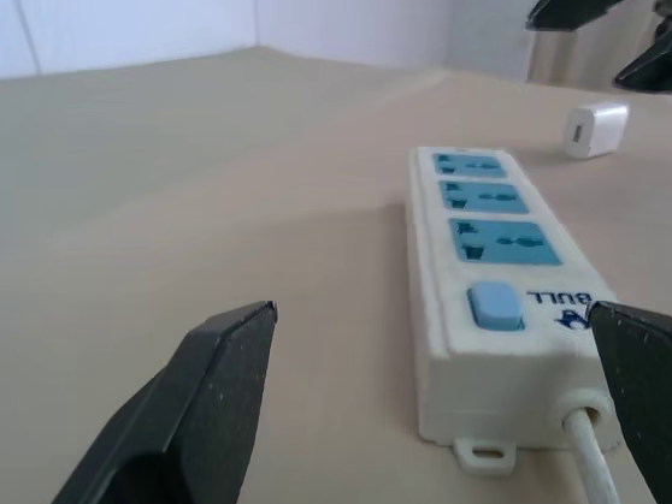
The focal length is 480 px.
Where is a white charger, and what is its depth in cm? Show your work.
Location: (595, 125)
Edge pixels: (596, 104), (596, 155)
Size in the image = 155 - 104 = 51 px
Physical size ≈ 3.9 cm
Depth = focal length × physical size / size in the image = 480 × 3.9 / 51 = 36.7 cm
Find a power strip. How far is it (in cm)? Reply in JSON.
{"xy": [504, 284], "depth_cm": 13.6}
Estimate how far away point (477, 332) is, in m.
0.122
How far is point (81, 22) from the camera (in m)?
0.556
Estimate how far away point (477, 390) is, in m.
0.122
